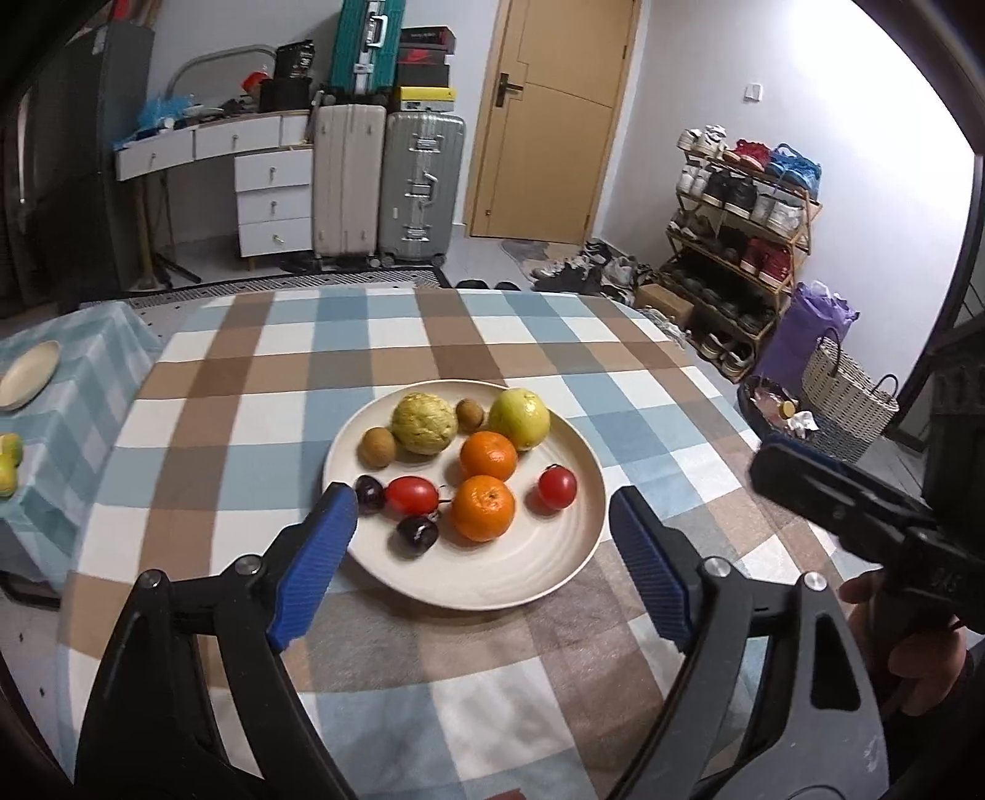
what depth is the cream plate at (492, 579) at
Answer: About 27.7 cm from the camera.
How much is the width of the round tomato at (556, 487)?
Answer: Looks like 3.9 cm.
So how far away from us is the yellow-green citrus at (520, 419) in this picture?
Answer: Around 36.3 cm.
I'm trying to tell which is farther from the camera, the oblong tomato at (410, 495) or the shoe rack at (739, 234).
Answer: The shoe rack.
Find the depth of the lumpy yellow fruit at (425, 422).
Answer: 33.6 cm or so.
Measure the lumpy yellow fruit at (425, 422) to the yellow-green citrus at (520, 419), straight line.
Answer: Roughly 9.2 cm in a straight line.
